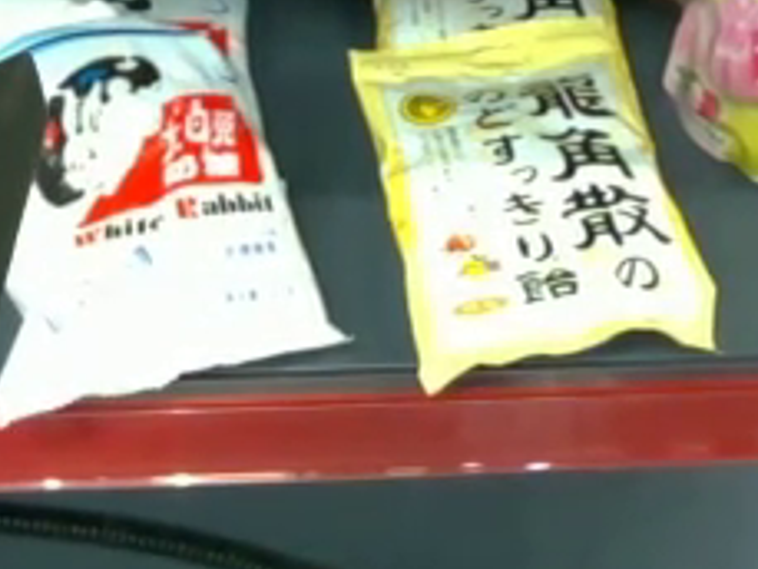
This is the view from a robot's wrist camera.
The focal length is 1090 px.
Q: How broad is the yellow bag at (x=547, y=249) in inches?
A: 4.5
Q: Estimate how far from the lens the yellow bag at (x=547, y=249) is. Answer in inches.
A: 17.1
